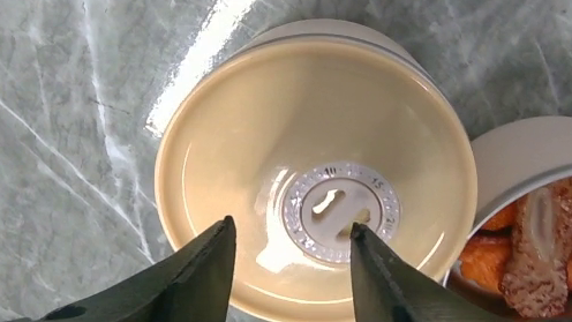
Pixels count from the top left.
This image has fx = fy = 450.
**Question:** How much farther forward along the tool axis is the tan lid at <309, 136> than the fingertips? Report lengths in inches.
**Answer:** 1.1 in

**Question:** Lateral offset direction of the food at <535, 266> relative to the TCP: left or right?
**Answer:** right

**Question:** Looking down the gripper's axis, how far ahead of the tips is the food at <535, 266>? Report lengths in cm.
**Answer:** 2.3 cm

